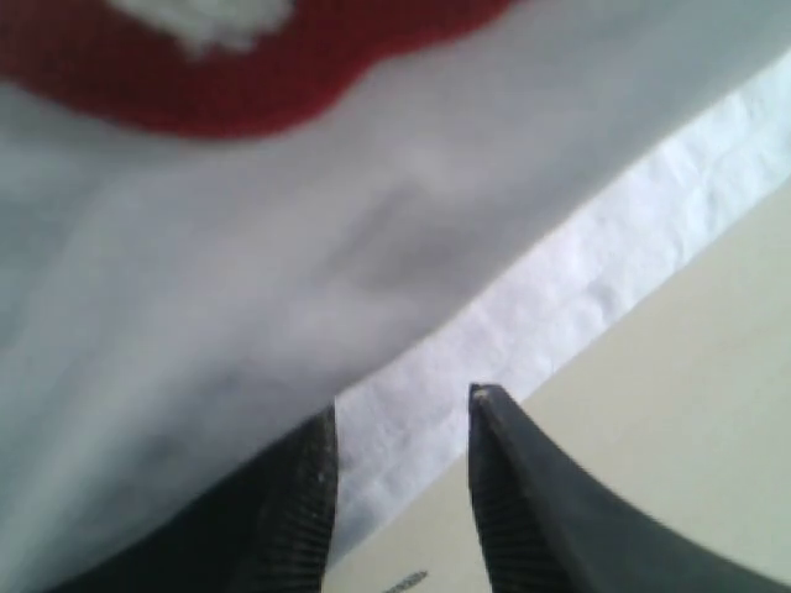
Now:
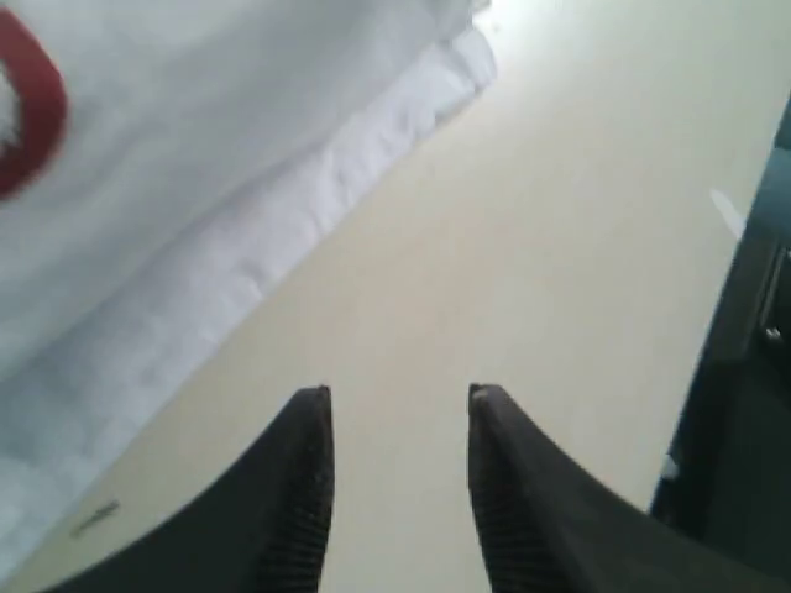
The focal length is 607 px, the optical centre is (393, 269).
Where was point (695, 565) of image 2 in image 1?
on the gripper
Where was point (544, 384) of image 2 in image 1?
out of view
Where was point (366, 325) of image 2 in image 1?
[741, 414]
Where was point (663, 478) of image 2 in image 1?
out of view
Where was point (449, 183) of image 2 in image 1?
out of view
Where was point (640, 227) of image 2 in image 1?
out of view
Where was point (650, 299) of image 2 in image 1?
out of view
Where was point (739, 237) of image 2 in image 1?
out of view
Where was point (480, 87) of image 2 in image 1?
out of view
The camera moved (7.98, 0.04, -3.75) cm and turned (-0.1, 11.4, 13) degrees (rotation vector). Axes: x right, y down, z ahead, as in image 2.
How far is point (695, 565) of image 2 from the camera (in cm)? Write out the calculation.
Same point in image 1: it moves with the camera, so can't triangulate
Estimated depth ≈ 6.2 cm
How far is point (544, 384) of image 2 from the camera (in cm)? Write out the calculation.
Same point in image 1: out of view, so can't triangulate
Estimated depth ≈ 28.0 cm
